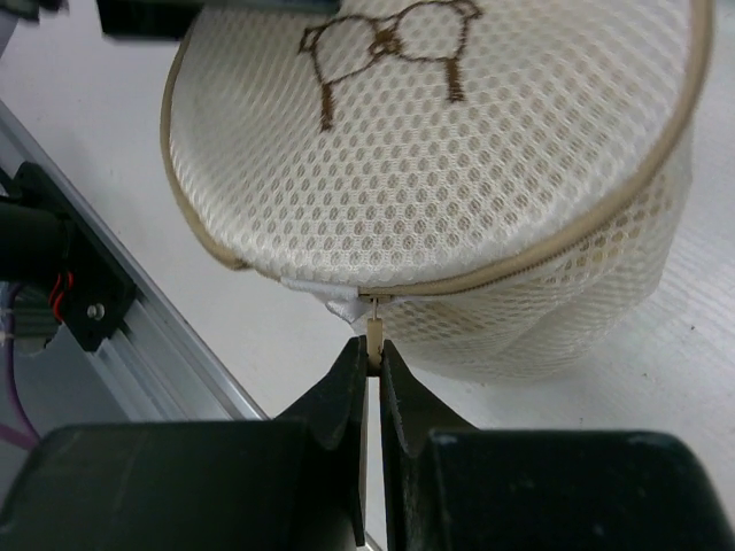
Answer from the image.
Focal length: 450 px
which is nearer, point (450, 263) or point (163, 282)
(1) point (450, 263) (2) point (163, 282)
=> (1)
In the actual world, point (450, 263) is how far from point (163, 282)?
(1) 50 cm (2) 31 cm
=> (2)
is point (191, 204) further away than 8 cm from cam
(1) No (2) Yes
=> (2)
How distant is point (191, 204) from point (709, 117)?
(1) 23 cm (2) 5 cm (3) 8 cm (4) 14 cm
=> (1)
